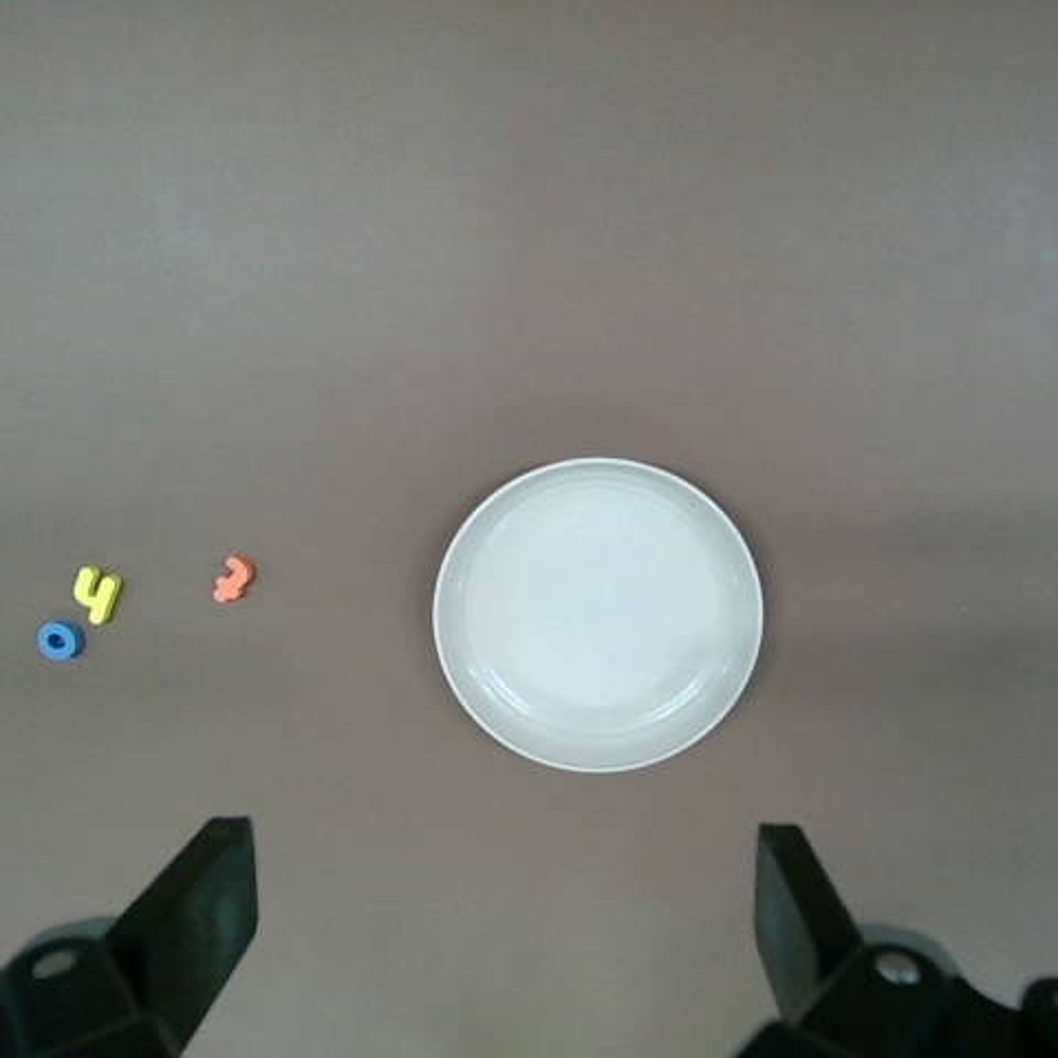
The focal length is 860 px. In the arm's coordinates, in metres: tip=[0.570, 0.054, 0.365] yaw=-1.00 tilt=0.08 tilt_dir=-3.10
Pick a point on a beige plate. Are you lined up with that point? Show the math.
Beige plate: pixel (596, 611)
Spot straight below the gripper: (570, 519)
Error right in the image: about 0.015 m
Error up in the image: about -0.060 m
Image right, in the arm's axes = (cos(yaw), sin(yaw)) = (cos(-1.00), sin(-1.00)) = (0.540, -0.841)
Image up, in the arm's axes = (-sin(yaw), cos(yaw)) = (0.841, 0.540)
Move = error right * image right + error up * image up = 0.015 * (0.540, -0.841) + (-0.060) * (0.841, 0.540) = (-0.042, -0.045) m
Goal = tip + move = (0.570, 0.054) + (-0.042, -0.045) = (0.528, 0.009) m
Distance to move = sqrt((-0.042)^2 + (-0.045)^2) = 0.062 m
Lined up (within 0.02 m)? 0.062 >= 0.02, so no
